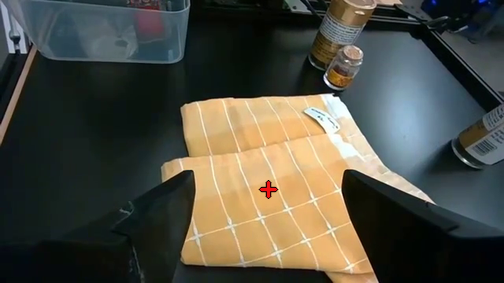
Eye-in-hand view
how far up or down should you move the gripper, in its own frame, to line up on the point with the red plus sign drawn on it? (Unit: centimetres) Down by 8.2cm
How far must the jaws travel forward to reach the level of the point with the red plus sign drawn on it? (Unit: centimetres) 13.0cm
